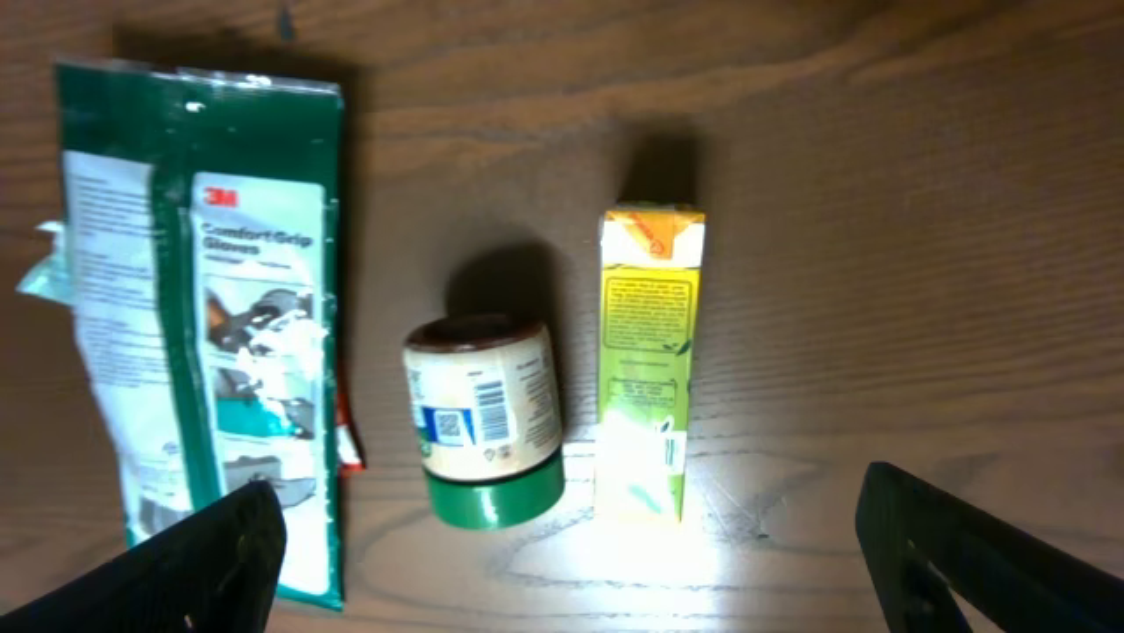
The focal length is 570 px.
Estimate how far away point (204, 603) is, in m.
0.078
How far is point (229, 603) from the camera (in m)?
0.083
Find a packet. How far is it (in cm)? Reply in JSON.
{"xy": [201, 148], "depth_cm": 25.7}
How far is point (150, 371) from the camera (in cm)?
28.9
